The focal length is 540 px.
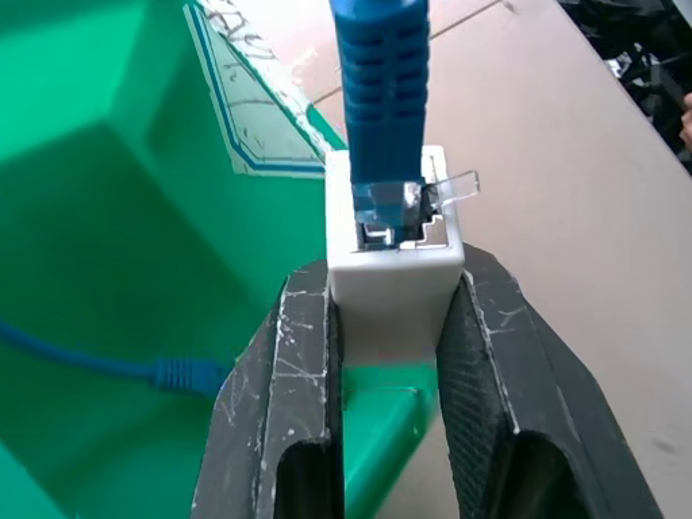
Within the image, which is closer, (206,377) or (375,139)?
(375,139)

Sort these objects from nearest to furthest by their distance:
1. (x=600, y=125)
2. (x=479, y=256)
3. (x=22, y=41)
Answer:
(x=479, y=256) < (x=22, y=41) < (x=600, y=125)

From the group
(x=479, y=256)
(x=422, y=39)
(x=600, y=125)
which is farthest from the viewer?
(x=600, y=125)

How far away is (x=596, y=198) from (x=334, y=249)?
360mm

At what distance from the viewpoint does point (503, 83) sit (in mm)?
385

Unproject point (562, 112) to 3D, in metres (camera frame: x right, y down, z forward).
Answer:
(0.169, -0.115, 0.413)

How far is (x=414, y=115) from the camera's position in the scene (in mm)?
65

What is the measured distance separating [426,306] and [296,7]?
266 mm

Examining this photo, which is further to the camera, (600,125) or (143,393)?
(600,125)

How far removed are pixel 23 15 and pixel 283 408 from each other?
13.8 cm

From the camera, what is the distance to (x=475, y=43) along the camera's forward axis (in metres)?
0.39

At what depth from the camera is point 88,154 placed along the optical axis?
196 mm

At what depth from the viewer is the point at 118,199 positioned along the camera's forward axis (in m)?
0.20

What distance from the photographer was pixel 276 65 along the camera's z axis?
0.528ft

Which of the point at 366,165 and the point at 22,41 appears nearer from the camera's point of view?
the point at 366,165

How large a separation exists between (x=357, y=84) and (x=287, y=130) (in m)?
0.10

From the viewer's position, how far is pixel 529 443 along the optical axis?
0.195 ft

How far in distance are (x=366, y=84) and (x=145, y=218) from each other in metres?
0.16

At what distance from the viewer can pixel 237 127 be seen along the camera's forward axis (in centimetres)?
17.8

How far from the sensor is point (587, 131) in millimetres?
421

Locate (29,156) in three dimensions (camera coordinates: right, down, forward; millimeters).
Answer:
(-112, -37, 183)

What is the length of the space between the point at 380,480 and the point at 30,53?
15.5cm

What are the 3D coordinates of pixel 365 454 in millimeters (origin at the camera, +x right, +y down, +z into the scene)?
(5, 53, 145)
